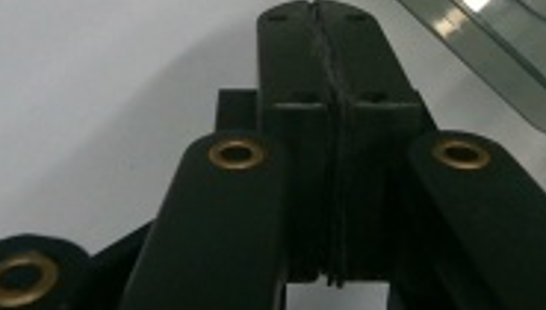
Prompt: How far from the camera would you say the surface at [411, 104] is in mm?
Response: 83

Prompt: Would you say the surface at [340, 172] is behind the surface at [30, 270], depth-wise, from the camera's view? (Y/N)
Response: Y

Prompt: Depth estimate for the surface at [39, 211], please. Use mm.
Response: 107

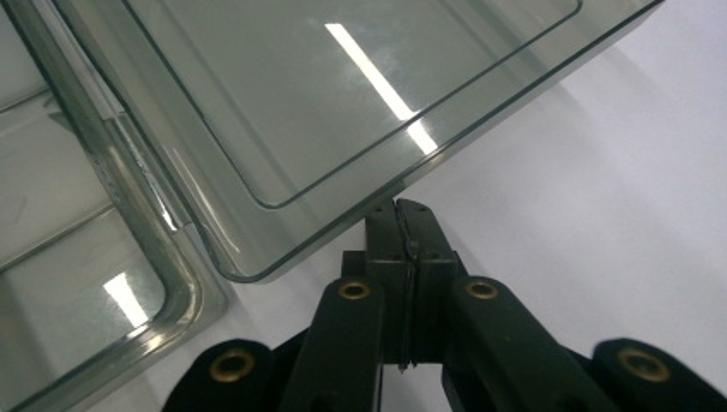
Prompt: How far from the camera would you say the surface at [708, 187] is in mm?
Response: 125

Prompt: Would you say the surface at [175, 265] is behind the surface at [715, 163], depth-wise, from the camera's view? (Y/N)
Response: N

Prompt: Depth estimate for the surface at [612, 93], please. Use mm.
Response: 134

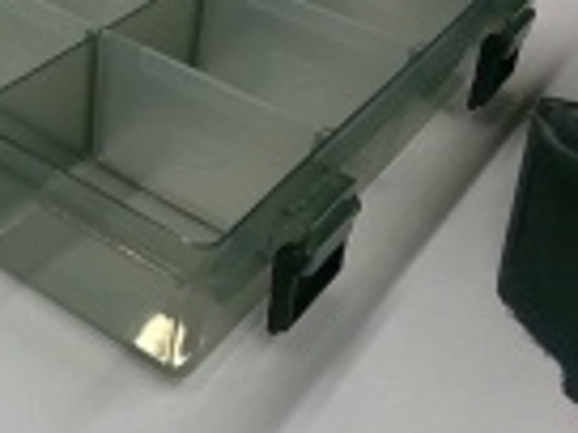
Prompt: How far from the camera would you say the surface at [227, 239] is in mm?
Response: 173

Prompt: Would you say the surface at [223, 273] is behind the surface at [312, 14], depth-wise, from the camera's view? (Y/N)
Response: N

Prompt: Depth estimate for the surface at [184, 354], please. Use mm.
Response: 194

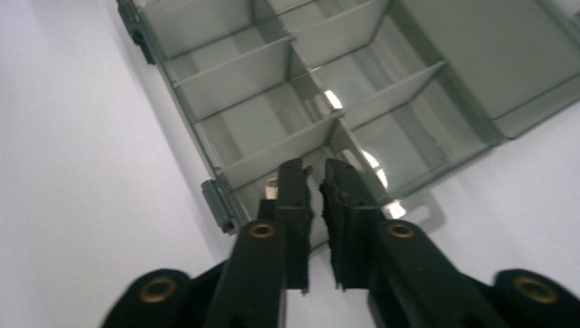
Prompt: How far from the camera would you say the surface at [307, 312] is in mm?
Response: 155

Prompt: Would you say the surface at [132, 279] is behind the surface at [463, 127], depth-wise, from the camera's view? (Y/N)
Response: N

Prompt: Depth estimate for the surface at [458, 127], please. Use mm.
Response: 184

